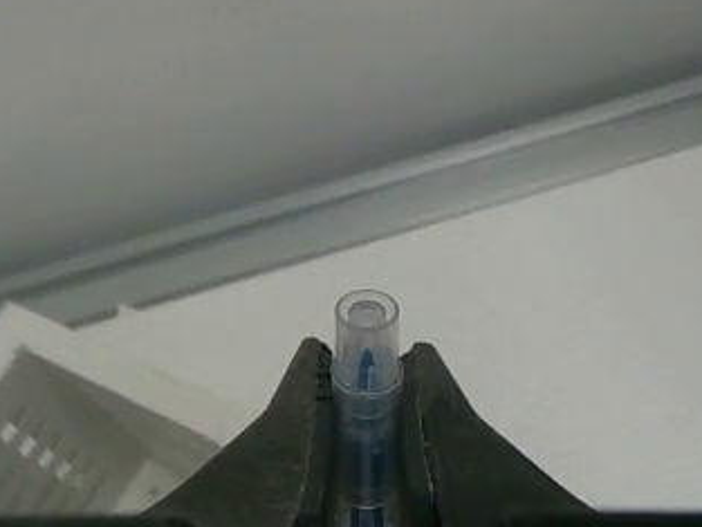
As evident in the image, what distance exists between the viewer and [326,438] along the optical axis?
0.11 metres

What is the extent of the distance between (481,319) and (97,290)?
19.3cm

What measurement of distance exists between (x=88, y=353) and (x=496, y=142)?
26.1cm

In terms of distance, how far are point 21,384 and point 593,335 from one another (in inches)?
8.85

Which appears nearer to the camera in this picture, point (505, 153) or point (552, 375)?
point (552, 375)

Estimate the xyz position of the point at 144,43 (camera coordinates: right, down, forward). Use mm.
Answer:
(-90, -96, 386)

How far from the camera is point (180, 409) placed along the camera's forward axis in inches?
9.66

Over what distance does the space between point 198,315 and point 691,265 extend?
22.2cm

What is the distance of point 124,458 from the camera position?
333 millimetres

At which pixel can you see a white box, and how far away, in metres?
(37,436), 0.283 metres

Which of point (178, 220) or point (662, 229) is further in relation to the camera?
point (178, 220)

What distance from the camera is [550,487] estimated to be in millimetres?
85

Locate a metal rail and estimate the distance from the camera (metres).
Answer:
(503, 167), 0.442 metres

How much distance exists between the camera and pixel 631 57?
446 mm

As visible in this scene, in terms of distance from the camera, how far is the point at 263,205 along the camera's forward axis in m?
0.46

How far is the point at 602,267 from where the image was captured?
0.39 m

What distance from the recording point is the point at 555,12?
0.41m

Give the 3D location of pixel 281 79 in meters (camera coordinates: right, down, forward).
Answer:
(-0.033, -0.087, 0.416)

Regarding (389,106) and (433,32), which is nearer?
(433,32)
